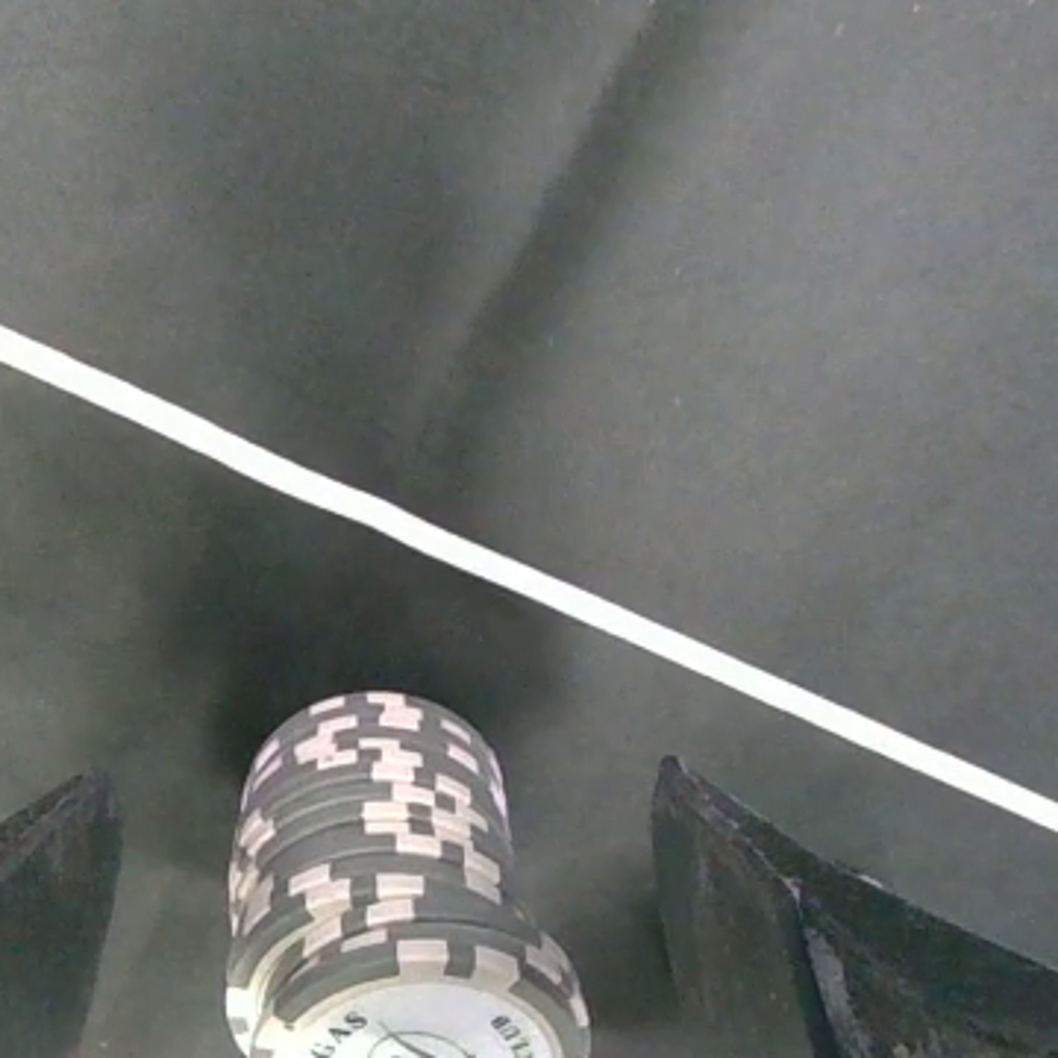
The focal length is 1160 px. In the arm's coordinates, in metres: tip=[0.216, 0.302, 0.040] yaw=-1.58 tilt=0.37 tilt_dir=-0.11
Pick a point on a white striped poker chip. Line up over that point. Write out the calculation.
White striped poker chip: at (433, 1050)
Spot straight below the gripper: (384, 799)
Offset right in the picture ≈ 0.004 m
Offset up in the picture ≈ -0.017 m
Picture right, in the arm's axes = (cos(yaw), sin(yaw)) = (cos(-1.58), sin(-1.58)) = (-0.009, -1.000)
Picture up, in the arm's axes = (-sin(yaw), cos(yaw)) = (1.000, -0.009)
Move = offset right × picture right + offset up × picture up = 0.004 × (-0.009, -1.000) + (-0.017) × (1.000, -0.009) = (-0.017, -0.004) m
Goal = tip + move = (0.216, 0.302) + (-0.017, -0.004) = (0.199, 0.298) m
Distance to move = √((-0.017)² + (-0.004)²) = 0.017 m
Lined up before moving (within 0.02 m)? 0.017 < 0.02, so yes
